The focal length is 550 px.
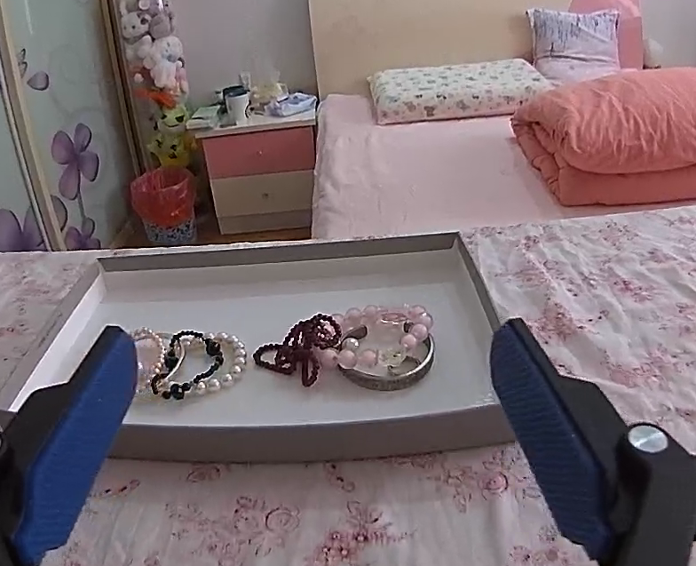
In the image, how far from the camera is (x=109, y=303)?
46.5 cm

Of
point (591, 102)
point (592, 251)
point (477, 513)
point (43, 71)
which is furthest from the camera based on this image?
point (43, 71)

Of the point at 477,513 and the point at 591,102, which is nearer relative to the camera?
the point at 477,513

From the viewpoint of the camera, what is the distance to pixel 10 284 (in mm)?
505

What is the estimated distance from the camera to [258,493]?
0.951 ft

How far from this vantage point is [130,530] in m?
0.27

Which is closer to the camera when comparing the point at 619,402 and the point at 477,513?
the point at 477,513

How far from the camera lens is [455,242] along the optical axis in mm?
464

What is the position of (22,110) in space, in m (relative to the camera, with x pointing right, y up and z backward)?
(-1.026, 0.507, -1.442)

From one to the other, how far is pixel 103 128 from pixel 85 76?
0.816ft

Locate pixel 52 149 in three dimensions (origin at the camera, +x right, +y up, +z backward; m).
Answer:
(-1.020, 0.429, -1.656)

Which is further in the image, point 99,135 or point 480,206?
point 99,135

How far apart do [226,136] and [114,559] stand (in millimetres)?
1943

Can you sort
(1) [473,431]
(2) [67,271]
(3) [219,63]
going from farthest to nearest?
(3) [219,63], (2) [67,271], (1) [473,431]

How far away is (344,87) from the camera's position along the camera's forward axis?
2191mm

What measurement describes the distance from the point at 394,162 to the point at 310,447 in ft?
4.44

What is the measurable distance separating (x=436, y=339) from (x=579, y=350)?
0.342ft

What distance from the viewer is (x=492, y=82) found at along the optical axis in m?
1.87

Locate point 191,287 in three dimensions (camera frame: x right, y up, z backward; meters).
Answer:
(-0.137, -0.006, -0.470)

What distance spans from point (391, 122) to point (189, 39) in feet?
3.37

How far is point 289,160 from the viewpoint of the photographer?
6.799 ft

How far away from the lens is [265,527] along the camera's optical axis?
270mm

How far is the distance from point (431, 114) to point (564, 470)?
6.080ft
